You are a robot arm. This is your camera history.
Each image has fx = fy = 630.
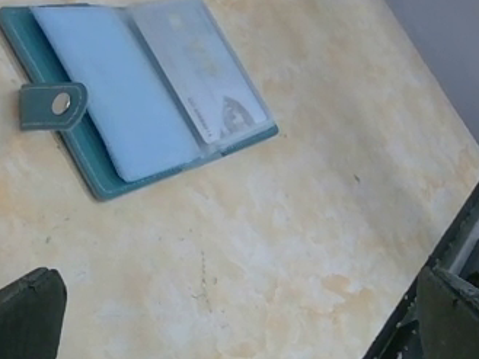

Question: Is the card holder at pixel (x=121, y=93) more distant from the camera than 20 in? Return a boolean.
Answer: false

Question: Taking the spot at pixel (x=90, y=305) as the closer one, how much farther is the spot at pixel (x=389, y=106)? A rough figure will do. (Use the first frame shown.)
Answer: 12 in

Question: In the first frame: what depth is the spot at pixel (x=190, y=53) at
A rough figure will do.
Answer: 15 in

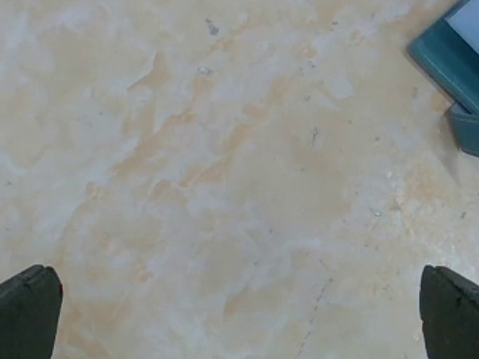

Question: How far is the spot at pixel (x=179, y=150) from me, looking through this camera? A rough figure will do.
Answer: 13 in

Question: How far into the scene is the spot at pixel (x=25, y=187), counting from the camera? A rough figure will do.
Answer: 13 in

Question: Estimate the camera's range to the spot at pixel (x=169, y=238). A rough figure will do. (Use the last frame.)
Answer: 13 in

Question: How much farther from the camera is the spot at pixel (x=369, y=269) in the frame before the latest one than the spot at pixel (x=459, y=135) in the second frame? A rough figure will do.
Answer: 4 in

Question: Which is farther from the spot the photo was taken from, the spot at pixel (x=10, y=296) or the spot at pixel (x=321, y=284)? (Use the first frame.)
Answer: the spot at pixel (x=321, y=284)

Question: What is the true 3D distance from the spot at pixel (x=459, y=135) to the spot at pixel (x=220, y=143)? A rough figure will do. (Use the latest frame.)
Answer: 5 in

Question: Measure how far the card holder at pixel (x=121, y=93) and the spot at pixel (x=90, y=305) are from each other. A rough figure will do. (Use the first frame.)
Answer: 4 in

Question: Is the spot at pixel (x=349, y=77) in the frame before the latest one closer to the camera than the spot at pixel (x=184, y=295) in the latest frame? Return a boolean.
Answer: false

